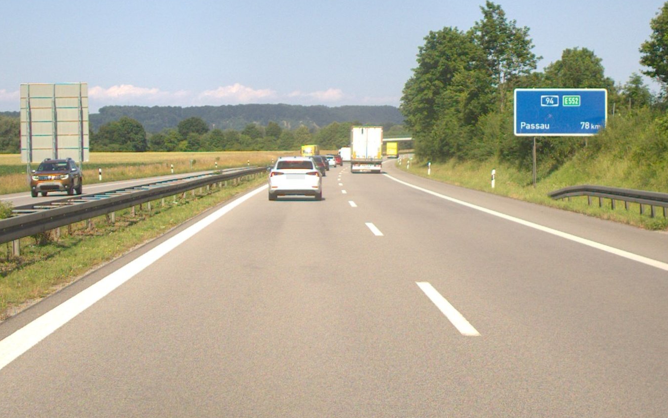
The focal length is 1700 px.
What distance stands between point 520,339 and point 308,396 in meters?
3.62

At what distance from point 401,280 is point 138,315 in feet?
16.4

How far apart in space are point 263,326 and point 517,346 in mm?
2476

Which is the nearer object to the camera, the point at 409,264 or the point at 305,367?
the point at 305,367

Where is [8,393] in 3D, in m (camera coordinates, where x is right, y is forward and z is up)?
(-2.04, 10.66, -1.15)

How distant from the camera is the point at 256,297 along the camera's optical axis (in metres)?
17.8

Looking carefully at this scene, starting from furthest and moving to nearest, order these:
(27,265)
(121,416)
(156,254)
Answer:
(156,254), (27,265), (121,416)

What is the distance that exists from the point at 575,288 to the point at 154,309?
17.7ft

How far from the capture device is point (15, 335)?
1391 centimetres

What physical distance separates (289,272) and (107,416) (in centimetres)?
1175

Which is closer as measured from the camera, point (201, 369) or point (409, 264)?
point (201, 369)

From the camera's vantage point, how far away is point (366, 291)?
18637 millimetres

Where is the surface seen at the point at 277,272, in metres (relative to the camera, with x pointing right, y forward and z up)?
(-0.71, 21.44, -0.79)

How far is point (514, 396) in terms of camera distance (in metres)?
10.7

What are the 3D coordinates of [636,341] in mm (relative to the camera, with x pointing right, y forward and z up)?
(2467, 13939, -1074)

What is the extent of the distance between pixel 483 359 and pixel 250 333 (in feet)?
8.09

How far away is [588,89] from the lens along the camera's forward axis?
7370 cm

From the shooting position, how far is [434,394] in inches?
423

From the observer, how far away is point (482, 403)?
10.4 m

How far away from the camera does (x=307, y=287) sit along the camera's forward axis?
19.1 metres

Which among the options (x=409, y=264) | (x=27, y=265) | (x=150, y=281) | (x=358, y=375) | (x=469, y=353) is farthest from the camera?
(x=409, y=264)

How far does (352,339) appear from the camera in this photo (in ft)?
45.4

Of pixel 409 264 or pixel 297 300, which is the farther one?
pixel 409 264
